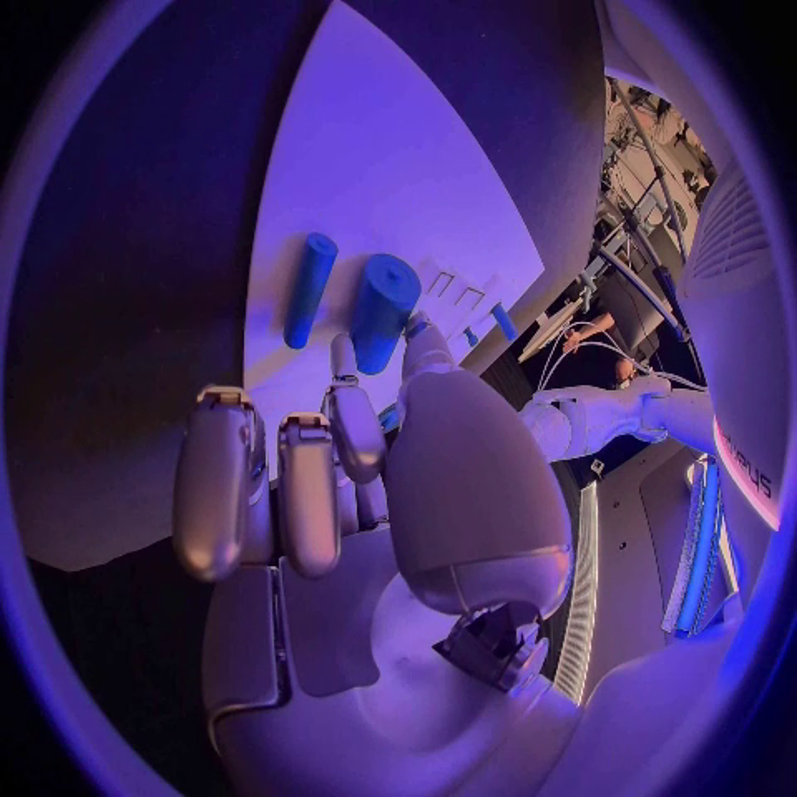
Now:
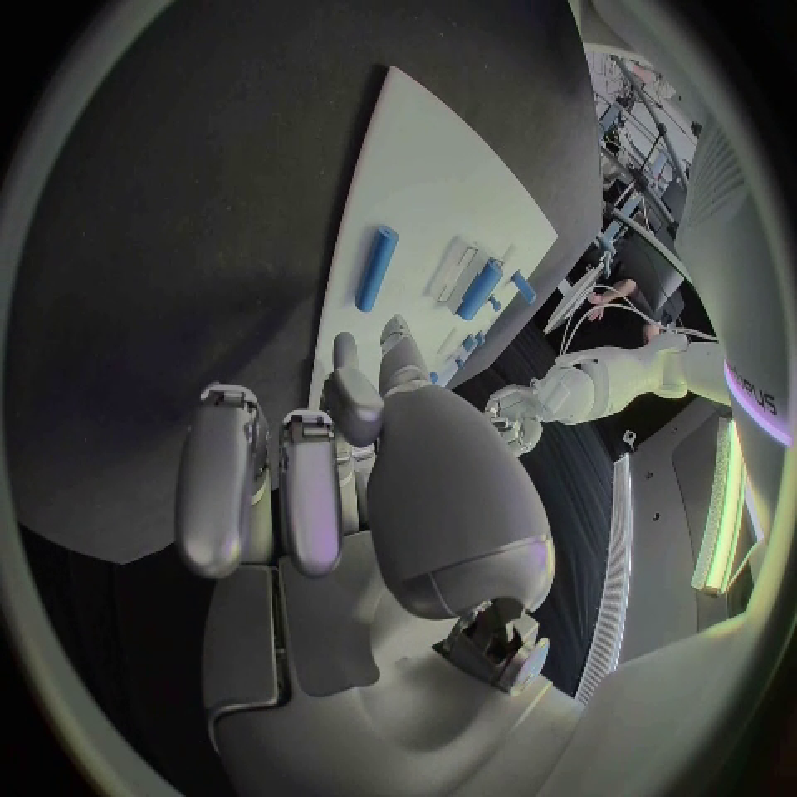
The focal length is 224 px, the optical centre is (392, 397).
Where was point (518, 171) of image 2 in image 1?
[511, 187]
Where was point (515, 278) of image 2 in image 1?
[495, 310]
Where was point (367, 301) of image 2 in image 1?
[298, 335]
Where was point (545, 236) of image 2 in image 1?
[532, 268]
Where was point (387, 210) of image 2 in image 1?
[327, 211]
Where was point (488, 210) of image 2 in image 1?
[471, 228]
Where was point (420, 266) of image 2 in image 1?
hidden
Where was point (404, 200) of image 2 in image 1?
[352, 199]
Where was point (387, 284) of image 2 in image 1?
[332, 310]
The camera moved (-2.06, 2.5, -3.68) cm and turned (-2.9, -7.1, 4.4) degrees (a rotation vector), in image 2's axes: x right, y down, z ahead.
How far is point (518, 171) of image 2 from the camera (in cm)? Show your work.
In image 1: (511, 187)
Lens distortion: too large to triangulate
Depth by eye ~ 14.6 cm
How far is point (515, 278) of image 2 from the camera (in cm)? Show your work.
In image 1: (495, 310)
Lens distortion: too large to triangulate
Depth by eye ~ 28.5 cm
